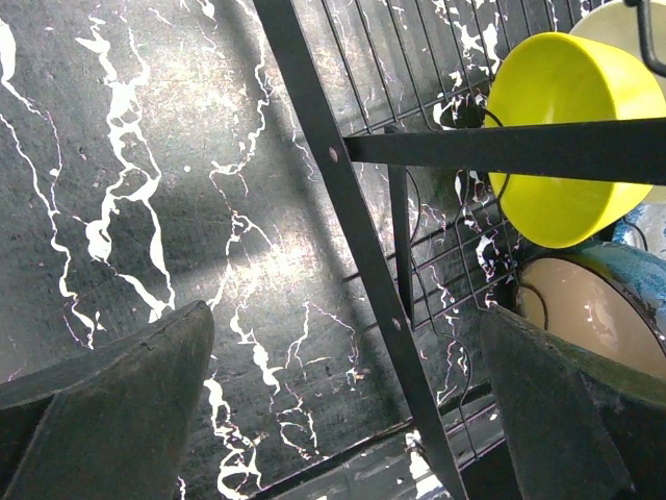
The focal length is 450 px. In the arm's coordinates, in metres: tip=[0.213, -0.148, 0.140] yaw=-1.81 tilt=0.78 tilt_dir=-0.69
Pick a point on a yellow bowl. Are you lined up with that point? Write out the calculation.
Yellow bowl: pixel (567, 78)
Going straight down, the gripper lands at: (264, 246)
Error right in the picture ≈ 0.165 m
Error up in the picture ≈ 0.097 m
Picture right, in the arm's axes = (cos(yaw), sin(yaw)) = (cos(-1.81), sin(-1.81)) = (-0.237, -0.972)
Picture up, in the arm's axes = (-sin(yaw), cos(yaw)) = (0.972, -0.237)
Move = error right * picture right + error up * picture up = 0.165 * (-0.237, -0.972) + 0.097 * (0.972, -0.237) = (0.055, -0.183) m
Target = tip + move = (0.213, -0.148) + (0.055, -0.183) = (0.268, -0.331) m
Distance to move = sqrt(0.055^2 + (-0.183)^2) = 0.191 m
Lined up (within 0.02 m)? 0.191 >= 0.02, so no
